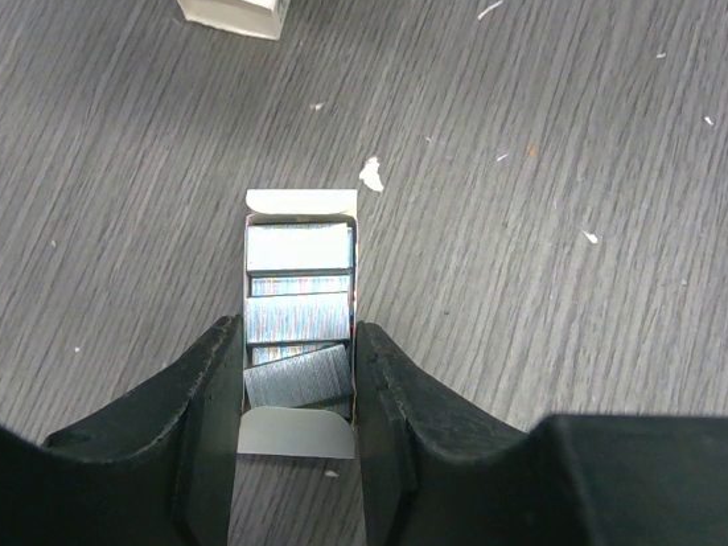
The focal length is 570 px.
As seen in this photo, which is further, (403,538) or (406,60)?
(406,60)

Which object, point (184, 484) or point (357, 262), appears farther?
point (357, 262)

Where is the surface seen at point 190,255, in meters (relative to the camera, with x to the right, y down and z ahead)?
(-0.050, -0.005, 0.159)

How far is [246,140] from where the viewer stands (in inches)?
6.57

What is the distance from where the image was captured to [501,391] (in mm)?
153

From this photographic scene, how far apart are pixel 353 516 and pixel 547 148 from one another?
11.4 cm

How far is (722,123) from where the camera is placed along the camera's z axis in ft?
0.56

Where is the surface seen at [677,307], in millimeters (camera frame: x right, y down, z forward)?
(82, 9, 159)

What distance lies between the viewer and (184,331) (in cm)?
15.4

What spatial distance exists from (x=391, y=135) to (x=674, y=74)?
0.276 feet

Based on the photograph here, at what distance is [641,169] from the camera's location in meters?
0.17

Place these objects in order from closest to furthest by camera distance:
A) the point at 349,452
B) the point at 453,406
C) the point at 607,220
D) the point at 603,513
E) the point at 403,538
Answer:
the point at 603,513
the point at 403,538
the point at 453,406
the point at 349,452
the point at 607,220

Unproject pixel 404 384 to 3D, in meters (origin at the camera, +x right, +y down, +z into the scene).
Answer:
(0.007, 0.019, 0.099)

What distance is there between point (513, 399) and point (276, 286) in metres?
0.07

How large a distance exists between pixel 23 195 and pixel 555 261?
15.6cm

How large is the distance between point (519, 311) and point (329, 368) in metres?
0.05

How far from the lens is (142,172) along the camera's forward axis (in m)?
0.16

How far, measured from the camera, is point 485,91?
0.17 meters

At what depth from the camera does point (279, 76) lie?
0.17 meters

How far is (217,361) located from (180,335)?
52 millimetres

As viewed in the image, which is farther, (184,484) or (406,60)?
(406,60)

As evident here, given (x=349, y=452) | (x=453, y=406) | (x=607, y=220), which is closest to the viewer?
(x=453, y=406)

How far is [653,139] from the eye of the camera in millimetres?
169
